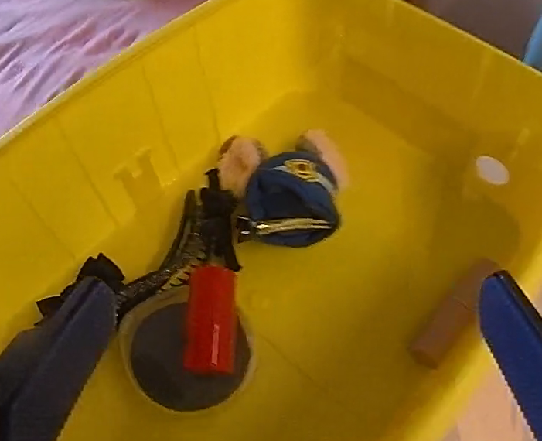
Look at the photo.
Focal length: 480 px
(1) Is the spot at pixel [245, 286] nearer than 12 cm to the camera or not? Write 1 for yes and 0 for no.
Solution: 0
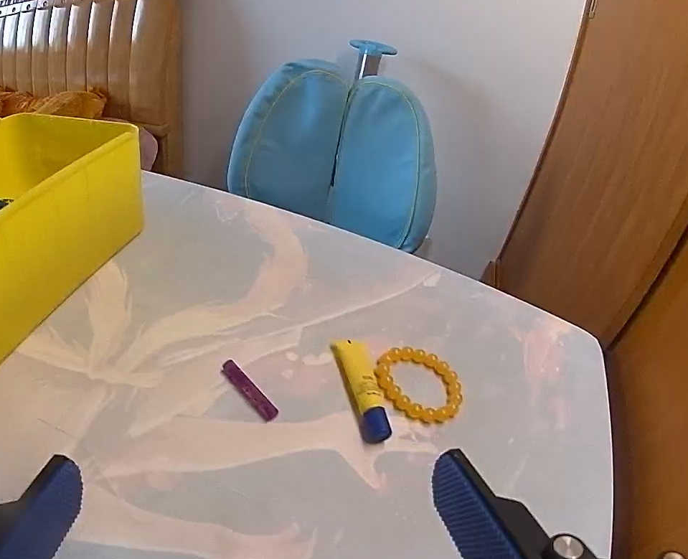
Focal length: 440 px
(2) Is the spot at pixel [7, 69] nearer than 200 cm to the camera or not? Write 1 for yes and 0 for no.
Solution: 1
